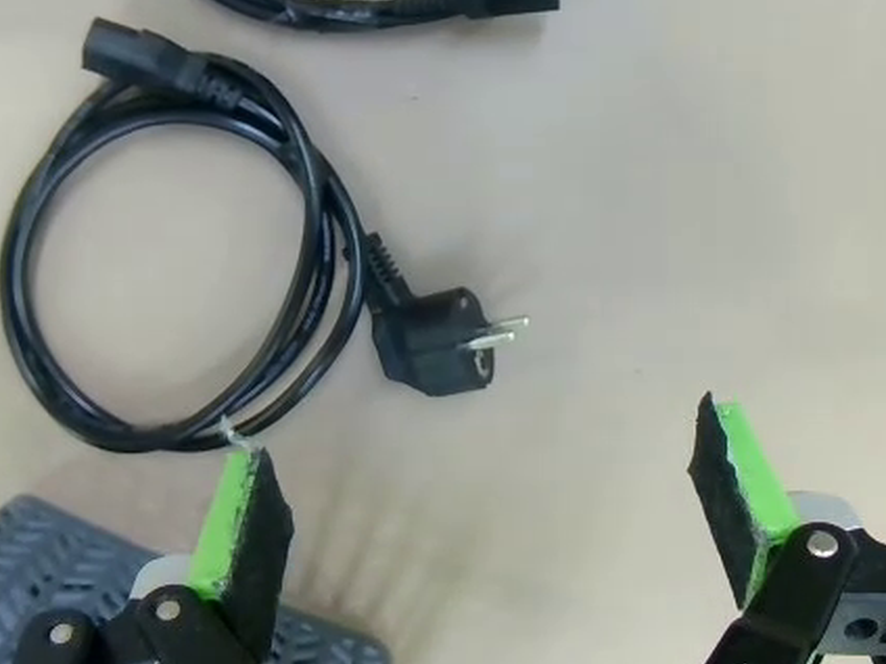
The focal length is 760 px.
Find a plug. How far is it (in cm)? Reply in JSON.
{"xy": [437, 341], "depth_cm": 26.0}
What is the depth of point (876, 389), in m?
0.307
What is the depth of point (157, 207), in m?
0.273
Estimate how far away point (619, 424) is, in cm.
30.2
